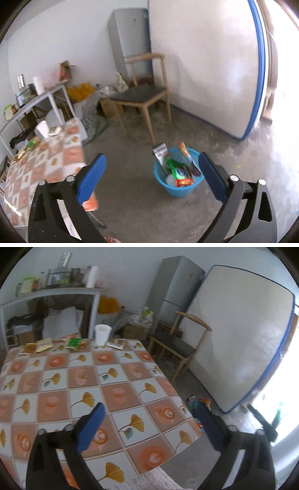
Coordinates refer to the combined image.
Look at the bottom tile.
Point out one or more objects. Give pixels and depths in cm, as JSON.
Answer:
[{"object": "ginkgo-patterned tiled tablecloth", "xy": [119, 396], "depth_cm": 30.5}, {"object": "white paper cup", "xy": [102, 335], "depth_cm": 43.7}, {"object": "flat brown-and-white packet", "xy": [116, 343], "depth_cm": 48.7}]

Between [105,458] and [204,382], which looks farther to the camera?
[204,382]

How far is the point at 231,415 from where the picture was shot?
1.111 metres

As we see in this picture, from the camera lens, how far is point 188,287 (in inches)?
54.63

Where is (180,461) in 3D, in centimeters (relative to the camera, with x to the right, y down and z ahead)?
(20.9, 60.0, 59.1)

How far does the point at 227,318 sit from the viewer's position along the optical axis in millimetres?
1019

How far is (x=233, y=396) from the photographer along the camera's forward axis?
1023 mm

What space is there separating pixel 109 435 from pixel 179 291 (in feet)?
6.269

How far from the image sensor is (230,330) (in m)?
1.017

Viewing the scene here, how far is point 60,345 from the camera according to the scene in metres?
0.384

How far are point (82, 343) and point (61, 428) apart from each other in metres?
0.383

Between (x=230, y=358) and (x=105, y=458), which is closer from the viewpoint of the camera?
(x=105, y=458)

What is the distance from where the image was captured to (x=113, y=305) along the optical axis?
145.1cm

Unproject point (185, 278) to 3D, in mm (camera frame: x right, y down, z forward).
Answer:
(554, -1432, 1263)

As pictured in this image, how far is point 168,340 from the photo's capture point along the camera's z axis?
102.9 centimetres

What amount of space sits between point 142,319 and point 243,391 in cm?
173.9

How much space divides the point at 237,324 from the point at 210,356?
1.769 feet

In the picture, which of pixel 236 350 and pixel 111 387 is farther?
pixel 236 350
